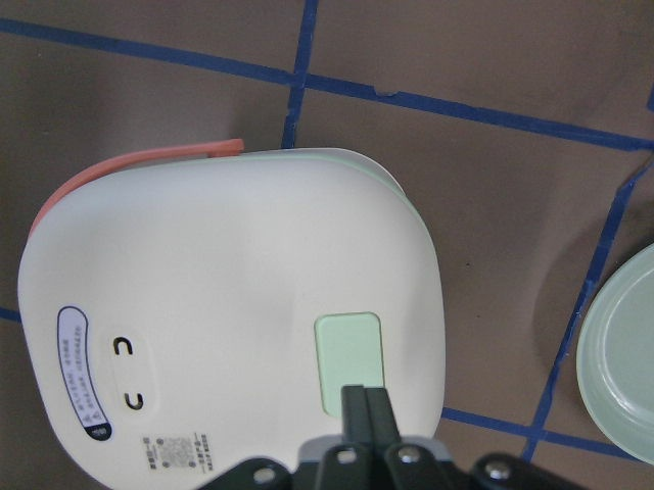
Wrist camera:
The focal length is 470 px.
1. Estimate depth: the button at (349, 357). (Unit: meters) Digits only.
0.186
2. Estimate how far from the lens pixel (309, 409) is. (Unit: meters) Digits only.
0.192
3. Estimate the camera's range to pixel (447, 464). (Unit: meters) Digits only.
0.117
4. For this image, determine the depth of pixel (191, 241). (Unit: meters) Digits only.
0.179
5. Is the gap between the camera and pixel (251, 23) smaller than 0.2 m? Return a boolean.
False
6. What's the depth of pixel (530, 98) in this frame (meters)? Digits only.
0.327
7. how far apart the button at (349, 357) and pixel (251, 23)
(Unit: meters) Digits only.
0.257
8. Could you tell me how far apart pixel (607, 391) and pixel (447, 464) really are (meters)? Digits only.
0.307
